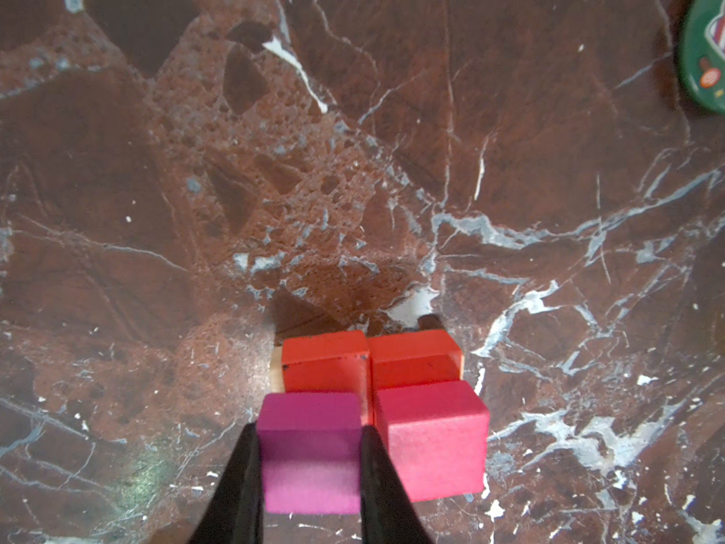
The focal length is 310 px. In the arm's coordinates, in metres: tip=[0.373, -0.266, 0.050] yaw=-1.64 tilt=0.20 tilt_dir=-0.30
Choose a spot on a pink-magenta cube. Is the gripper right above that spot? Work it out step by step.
Pink-magenta cube: at (309, 425)
Where the gripper would land: (318, 447)
Error right in the picture ≈ -0.003 m
Error up in the picture ≈ 0.015 m
Picture right, in the arm's axes = (cos(yaw), sin(yaw)) = (cos(-1.64), sin(-1.64)) = (-0.069, -0.998)
Picture up, in the arm's axes = (-sin(yaw), cos(yaw)) = (0.998, -0.069)
Move = error right × picture right + error up × picture up = -0.003 × (-0.069, -0.998) + 0.015 × (0.998, -0.069) = (0.015, 0.002) m
New position = tip + move = (0.373, -0.266) + (0.015, 0.002) = (0.388, -0.264) m
Length of the move = √(0.015² + 0.002²) = 0.015 m
Lined up (within 0.02 m)? 0.015 < 0.02, so yes
